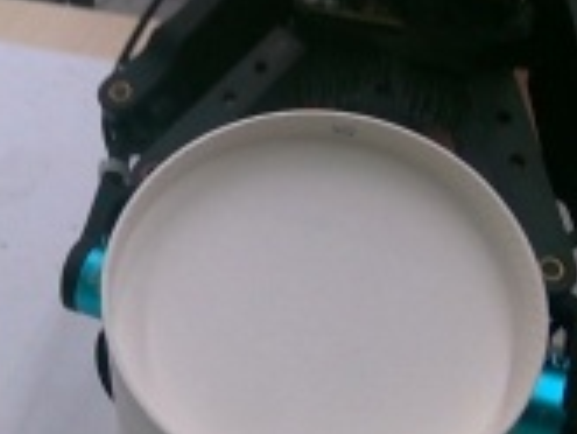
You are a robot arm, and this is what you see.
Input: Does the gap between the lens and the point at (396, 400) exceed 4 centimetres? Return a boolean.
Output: True
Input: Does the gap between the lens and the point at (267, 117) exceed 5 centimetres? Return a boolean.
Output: True
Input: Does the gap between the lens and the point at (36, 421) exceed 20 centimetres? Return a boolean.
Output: True
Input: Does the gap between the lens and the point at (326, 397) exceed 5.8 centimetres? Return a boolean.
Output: True
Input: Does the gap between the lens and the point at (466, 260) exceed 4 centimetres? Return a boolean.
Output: True
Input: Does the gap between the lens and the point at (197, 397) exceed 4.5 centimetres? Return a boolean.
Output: True
